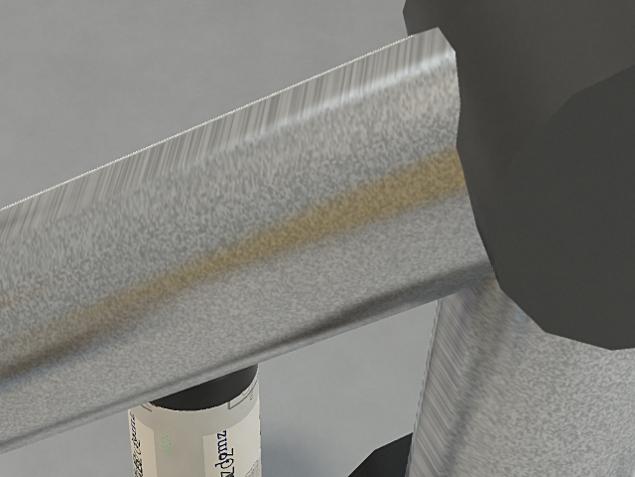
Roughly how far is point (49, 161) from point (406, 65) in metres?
0.698

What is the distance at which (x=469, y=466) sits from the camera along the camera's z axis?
0.607m

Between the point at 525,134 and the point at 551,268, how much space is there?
48mm

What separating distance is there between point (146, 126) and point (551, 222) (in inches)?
30.23

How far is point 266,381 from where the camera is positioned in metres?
1.041

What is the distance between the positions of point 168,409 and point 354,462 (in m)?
0.150

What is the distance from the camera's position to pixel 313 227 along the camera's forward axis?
0.550m

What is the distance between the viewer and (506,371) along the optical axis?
575 mm

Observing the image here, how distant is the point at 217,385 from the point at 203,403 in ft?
0.042

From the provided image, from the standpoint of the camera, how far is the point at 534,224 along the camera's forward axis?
0.502 m

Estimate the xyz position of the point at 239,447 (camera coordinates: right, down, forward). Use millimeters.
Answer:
(-40, 107, 909)

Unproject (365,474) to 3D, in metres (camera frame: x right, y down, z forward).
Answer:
(0.019, 0.095, 0.714)

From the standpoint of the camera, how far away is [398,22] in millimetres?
1351

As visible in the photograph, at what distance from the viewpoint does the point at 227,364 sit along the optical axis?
596 mm

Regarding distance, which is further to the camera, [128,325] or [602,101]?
[128,325]

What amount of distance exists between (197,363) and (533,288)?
0.424 feet

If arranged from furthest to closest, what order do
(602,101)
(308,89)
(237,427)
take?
(237,427) → (308,89) → (602,101)

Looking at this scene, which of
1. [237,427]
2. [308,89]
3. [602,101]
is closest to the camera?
[602,101]

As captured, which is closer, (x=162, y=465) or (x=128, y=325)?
(x=128, y=325)

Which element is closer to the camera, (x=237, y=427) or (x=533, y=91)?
(x=533, y=91)

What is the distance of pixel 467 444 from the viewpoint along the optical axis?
60.3cm

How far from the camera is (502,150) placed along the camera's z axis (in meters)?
0.493

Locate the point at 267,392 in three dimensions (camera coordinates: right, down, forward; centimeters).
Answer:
(-2.9, 8.9, 103.4)
